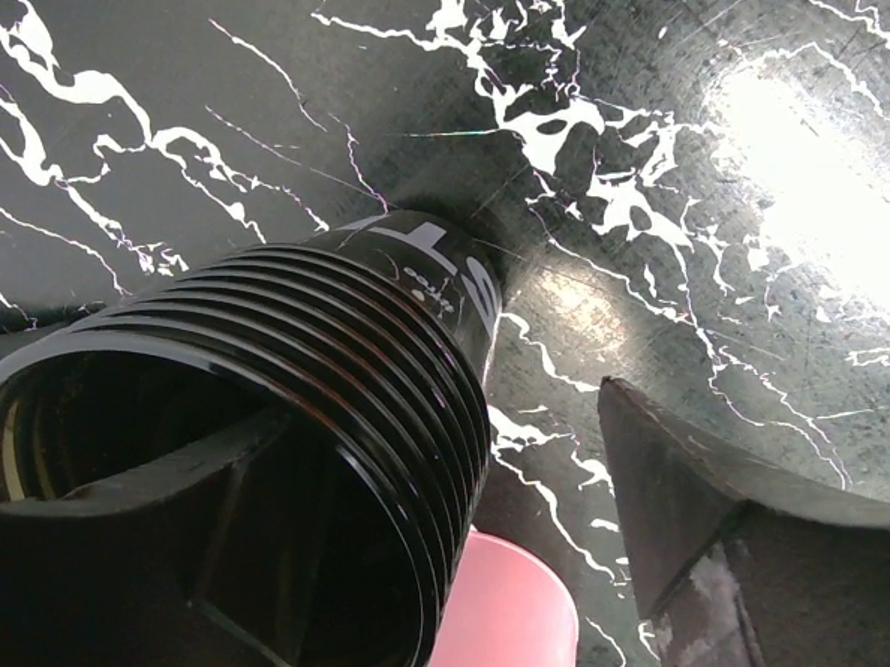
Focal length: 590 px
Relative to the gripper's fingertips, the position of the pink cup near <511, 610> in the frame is lower.
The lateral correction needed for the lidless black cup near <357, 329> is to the left.
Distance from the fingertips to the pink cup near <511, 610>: 13.9 cm.
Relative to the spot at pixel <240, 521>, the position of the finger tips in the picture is higher.
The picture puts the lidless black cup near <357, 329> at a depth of 10.6 cm.
